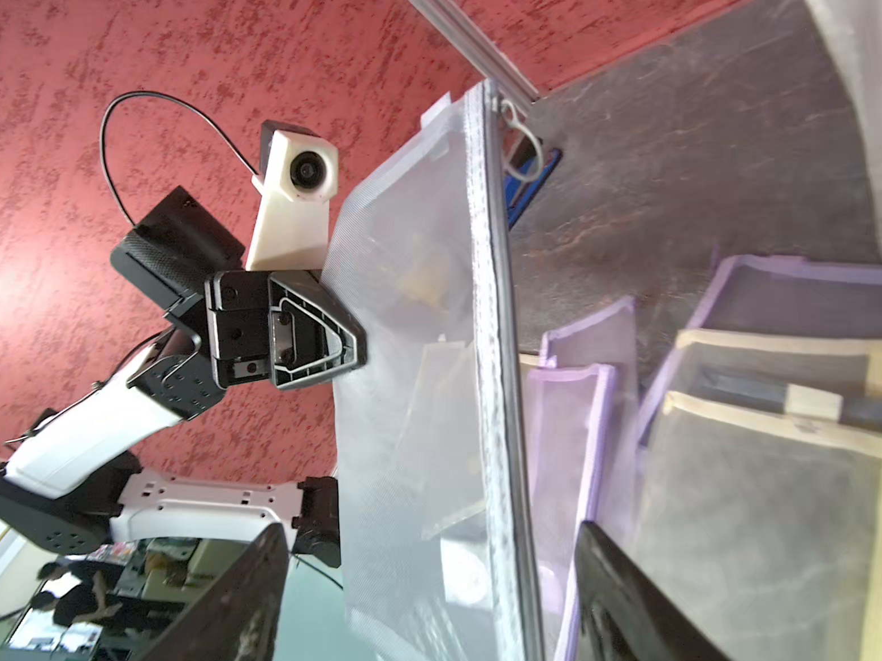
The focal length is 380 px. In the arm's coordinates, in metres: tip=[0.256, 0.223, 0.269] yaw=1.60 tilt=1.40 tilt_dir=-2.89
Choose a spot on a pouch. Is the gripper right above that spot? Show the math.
Pouch: at (416, 351)
Spot straight below the gripper: (532, 581)
Offset right in the picture ~ -0.014 m
Offset up in the picture ~ 0.078 m
Picture right, in the arm's axes = (cos(yaw), sin(yaw)) = (cos(1.60), sin(1.60)) = (-0.029, 1.000)
Picture up, in the arm's axes = (-sin(yaw), cos(yaw)) = (-1.000, -0.029)
Move = offset right * picture right + offset up * picture up = -0.014 * (-0.029, 1.000) + 0.078 * (-1.000, -0.029) = (-0.078, -0.016) m
Goal = tip + move = (0.256, 0.223) + (-0.078, -0.016) = (0.178, 0.207) m
Distance to move = sqrt((-0.078)**2 + (-0.016)**2) = 0.080 m
Lined up (within 0.02 m)? 0.080 >= 0.02, so no
